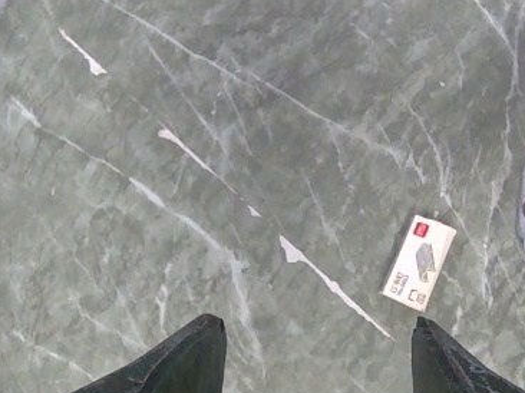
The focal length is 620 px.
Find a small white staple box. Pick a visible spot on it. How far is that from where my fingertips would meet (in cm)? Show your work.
Where the fingertips would meet: at (315, 327), depth ≈ 14.9 cm
Small white staple box: at (412, 278), depth ≈ 37.8 cm
Ahead = object depth - fingertip depth = 37.8 - 14.9 = 22.9 cm
Right of the fingertips ≈ 4.9 cm
Down from the fingertips ≈ -0.3 cm
Distance = √(ahead² + right² + down²) = √(22.9² + 4.9² + (-0.3)²) = 23.4 cm
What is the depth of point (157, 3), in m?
0.439
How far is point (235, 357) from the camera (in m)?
0.405
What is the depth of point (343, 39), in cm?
42.2
